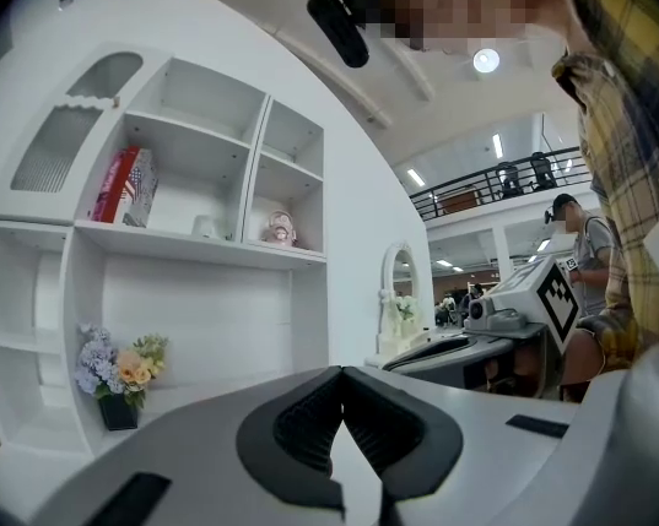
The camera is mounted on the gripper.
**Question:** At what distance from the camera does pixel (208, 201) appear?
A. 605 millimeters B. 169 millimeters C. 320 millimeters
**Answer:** A

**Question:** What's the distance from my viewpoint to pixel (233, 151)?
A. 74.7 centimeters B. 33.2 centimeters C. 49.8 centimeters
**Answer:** C

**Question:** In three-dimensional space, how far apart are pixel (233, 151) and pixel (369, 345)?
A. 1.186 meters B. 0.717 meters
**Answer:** A

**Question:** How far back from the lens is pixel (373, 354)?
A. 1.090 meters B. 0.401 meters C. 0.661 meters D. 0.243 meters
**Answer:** A

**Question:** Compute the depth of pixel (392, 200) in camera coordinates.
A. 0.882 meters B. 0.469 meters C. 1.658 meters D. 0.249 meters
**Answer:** C

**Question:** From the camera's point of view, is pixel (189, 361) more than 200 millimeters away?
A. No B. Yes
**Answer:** B

